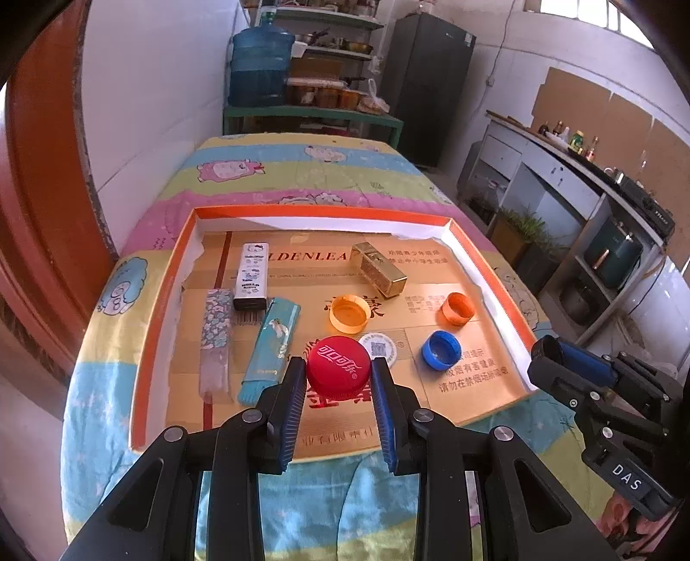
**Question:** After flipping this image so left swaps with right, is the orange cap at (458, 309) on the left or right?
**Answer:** left

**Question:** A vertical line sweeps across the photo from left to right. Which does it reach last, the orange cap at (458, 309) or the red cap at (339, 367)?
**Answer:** the orange cap

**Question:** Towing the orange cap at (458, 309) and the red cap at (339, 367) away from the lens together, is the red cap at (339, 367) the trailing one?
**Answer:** yes

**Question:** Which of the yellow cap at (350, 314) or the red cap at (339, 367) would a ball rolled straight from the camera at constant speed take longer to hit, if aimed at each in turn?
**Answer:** the yellow cap

